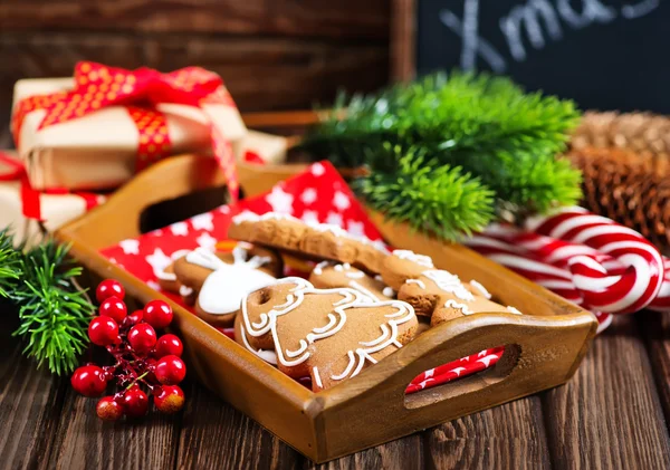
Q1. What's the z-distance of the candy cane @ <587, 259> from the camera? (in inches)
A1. approximately 30.4 in

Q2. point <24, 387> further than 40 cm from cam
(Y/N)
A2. Y

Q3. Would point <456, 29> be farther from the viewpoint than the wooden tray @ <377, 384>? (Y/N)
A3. Y

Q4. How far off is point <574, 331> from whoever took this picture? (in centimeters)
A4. approximately 70.8 cm

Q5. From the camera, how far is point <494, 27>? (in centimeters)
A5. approximately 111.5 cm

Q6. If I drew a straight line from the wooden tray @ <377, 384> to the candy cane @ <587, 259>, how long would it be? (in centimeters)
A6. approximately 18.7 cm

